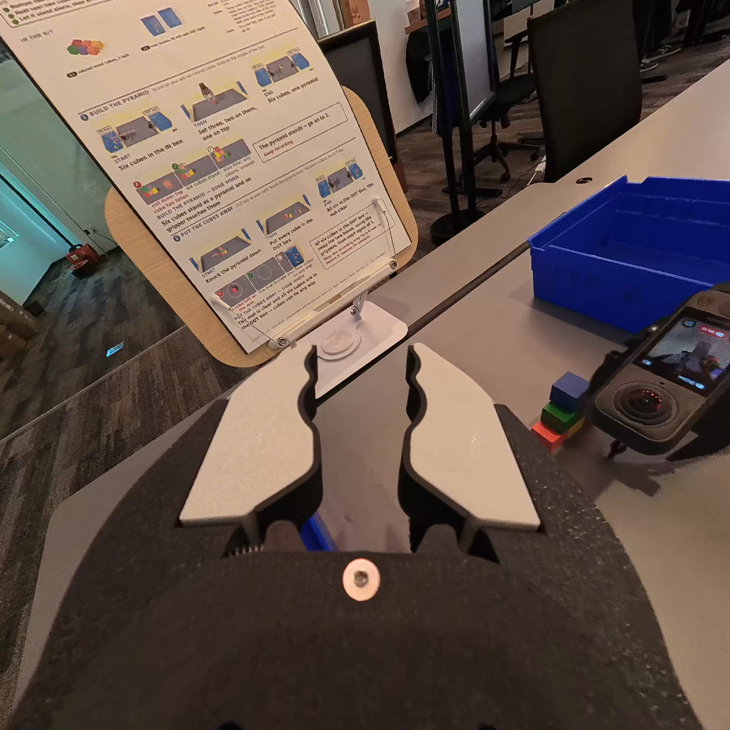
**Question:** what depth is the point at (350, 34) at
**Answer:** About 722 millimetres

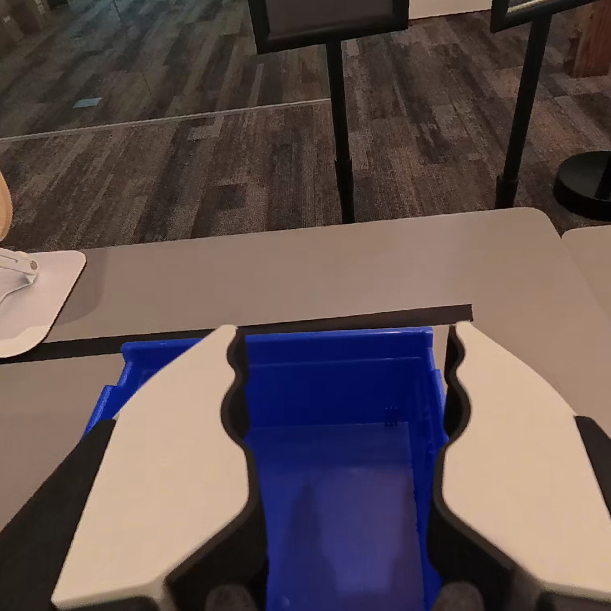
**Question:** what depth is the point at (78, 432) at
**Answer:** About 400 millimetres

